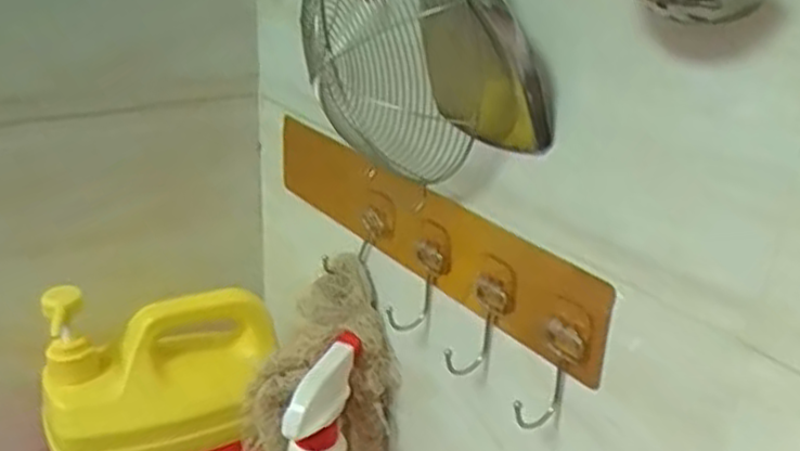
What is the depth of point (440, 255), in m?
0.520
